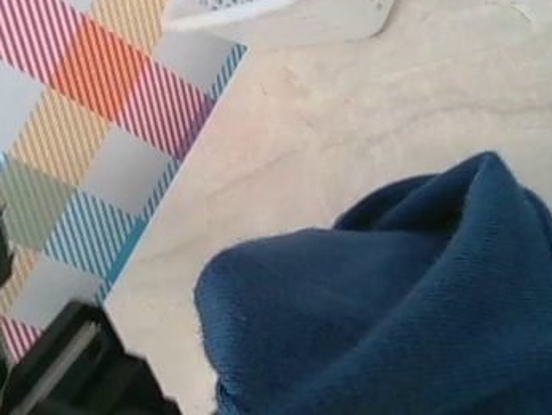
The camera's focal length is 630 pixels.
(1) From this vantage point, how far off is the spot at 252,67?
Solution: roughly 679 millimeters
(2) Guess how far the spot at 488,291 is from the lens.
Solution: roughly 86 millimeters
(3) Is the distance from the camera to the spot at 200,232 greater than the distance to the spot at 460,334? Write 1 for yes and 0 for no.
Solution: 1
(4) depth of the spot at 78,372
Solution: roughly 171 millimeters
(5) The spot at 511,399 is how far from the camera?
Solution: roughly 88 millimeters
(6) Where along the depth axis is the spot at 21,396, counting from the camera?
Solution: roughly 160 millimeters
